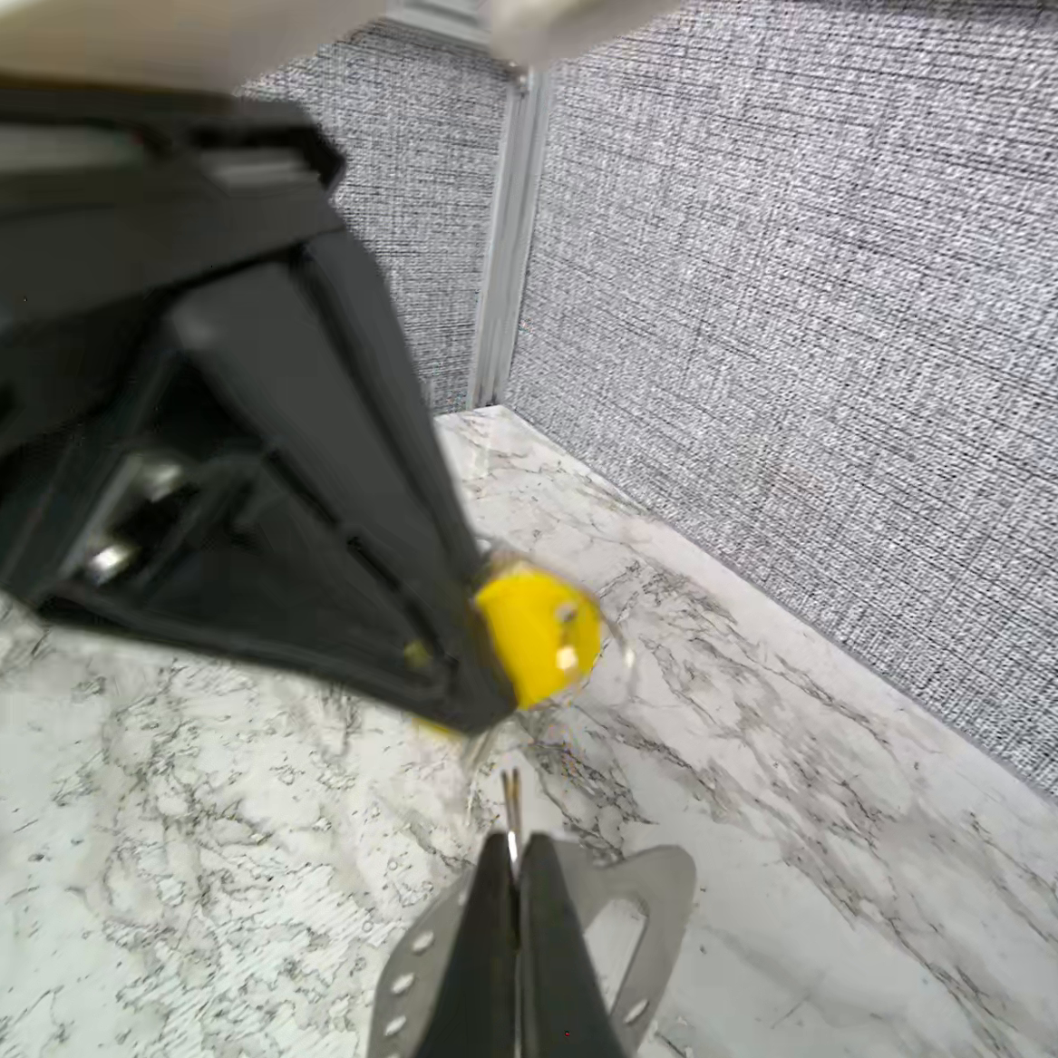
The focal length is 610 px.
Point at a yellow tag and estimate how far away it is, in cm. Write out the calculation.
Position in the image: (540, 614)
Endpoints: (518, 562), (569, 686)
Size in pixels = sqrt((569 - 518)**2 + (686 - 562)**2) = 134 px
Physical size ~ 2.3 cm
Distance = focal length * physical size / size in pixels = 610 * 2.3 / 134 = 10.5 cm
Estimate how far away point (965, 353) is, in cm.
47.4
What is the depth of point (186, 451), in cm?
7.8
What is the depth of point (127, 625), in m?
0.10
